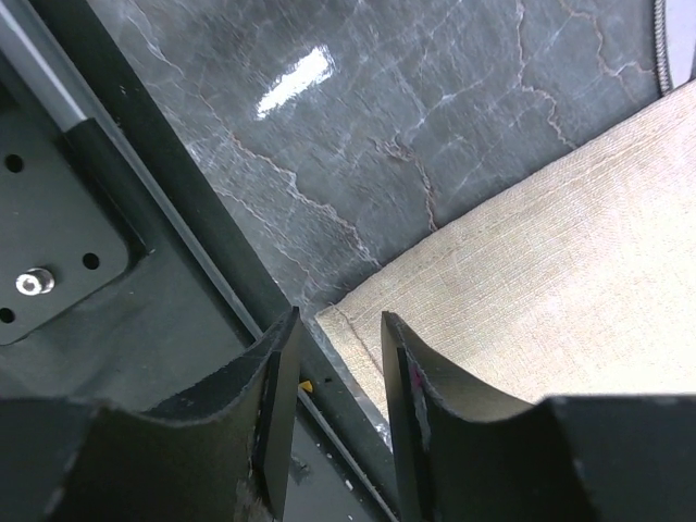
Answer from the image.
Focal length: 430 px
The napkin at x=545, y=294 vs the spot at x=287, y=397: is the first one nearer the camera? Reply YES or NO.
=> NO
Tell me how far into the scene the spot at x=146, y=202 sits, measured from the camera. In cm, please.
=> 15.7 cm from the camera.
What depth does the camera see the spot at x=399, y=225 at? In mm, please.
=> I'd say 161 mm.
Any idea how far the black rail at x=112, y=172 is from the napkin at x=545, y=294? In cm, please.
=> Straight line: 17.1 cm.
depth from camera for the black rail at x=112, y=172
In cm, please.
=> Close to 15.3 cm.
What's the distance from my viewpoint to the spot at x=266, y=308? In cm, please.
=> 17.0 cm.
